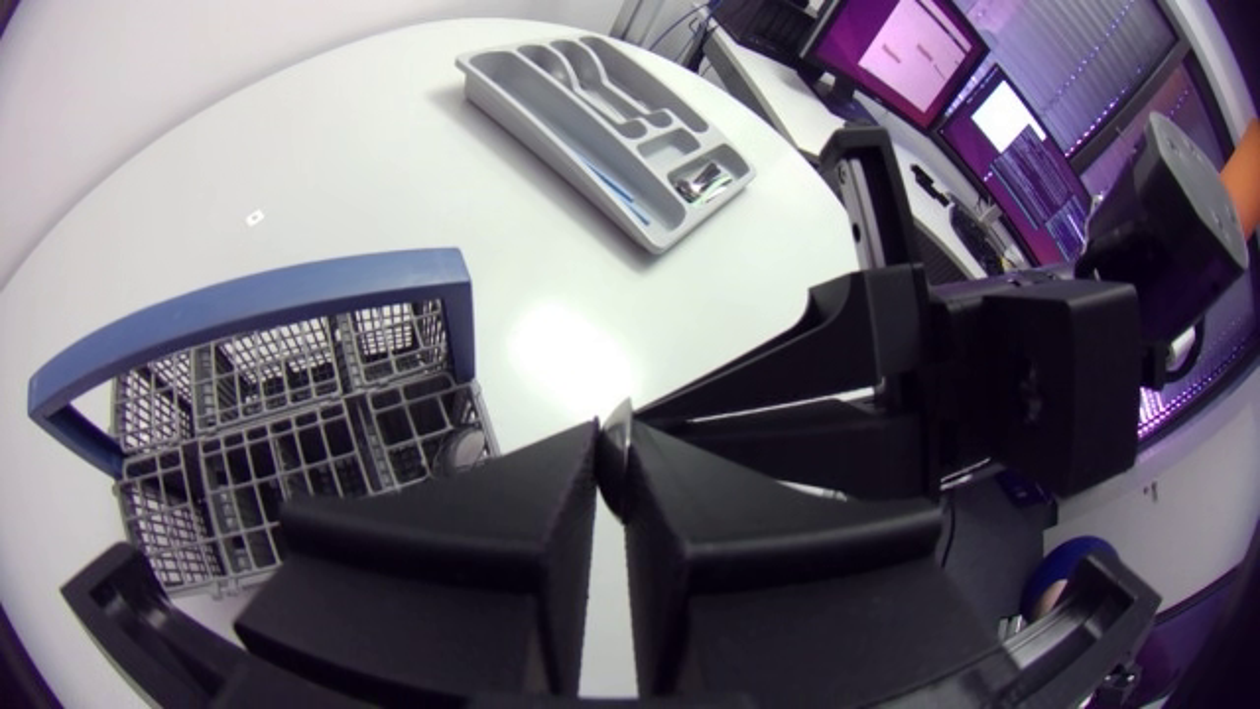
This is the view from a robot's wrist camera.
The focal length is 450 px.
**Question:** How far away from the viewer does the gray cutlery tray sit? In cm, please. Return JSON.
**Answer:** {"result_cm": 50.2}

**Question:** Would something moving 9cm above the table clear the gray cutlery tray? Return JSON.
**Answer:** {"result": true}

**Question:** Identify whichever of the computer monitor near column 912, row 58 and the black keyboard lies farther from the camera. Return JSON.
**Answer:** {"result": "black keyboard"}

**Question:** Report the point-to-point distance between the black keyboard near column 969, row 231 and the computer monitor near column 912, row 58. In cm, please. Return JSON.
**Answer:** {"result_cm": 58.8}

